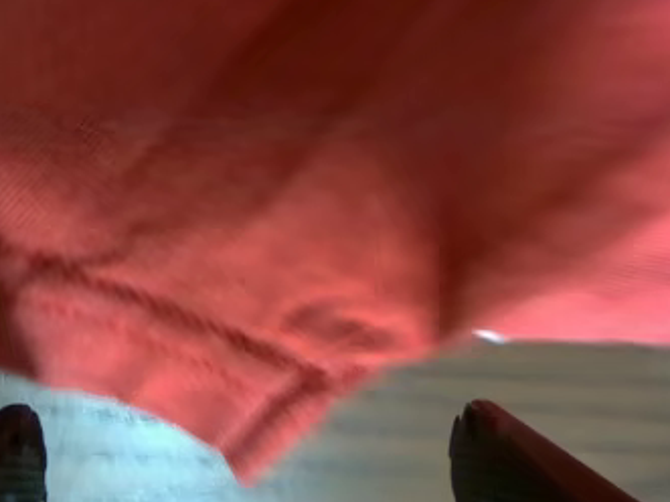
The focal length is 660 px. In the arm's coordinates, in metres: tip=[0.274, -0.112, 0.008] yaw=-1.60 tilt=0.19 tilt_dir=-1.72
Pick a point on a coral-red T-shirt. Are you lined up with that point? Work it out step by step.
Coral-red T-shirt: pixel (490, 21)
Going straight down, the gripper lands at: (232, 380)
Error right in the image ≈ 0.037 m
Error up in the image ≈ 0.055 m
Image right, in the arm's axes = (cos(yaw), sin(yaw)) = (cos(-1.60), sin(-1.60)) = (-0.029, -1.000)
Image up, in the arm's axes = (-sin(yaw), cos(yaw)) = (1.000, -0.029)
Move = error right * image right + error up * image up = 0.037 * (-0.029, -1.000) + 0.055 * (1.000, -0.029) = (0.054, -0.039) m
Target = tip + move = (0.274, -0.112) + (0.054, -0.039) = (0.328, -0.151) m
Distance to move = sqrt(0.054^2 + (-0.039)^2) = 0.067 m
Lined up (within 0.02 m)? 0.067 >= 0.02, so no
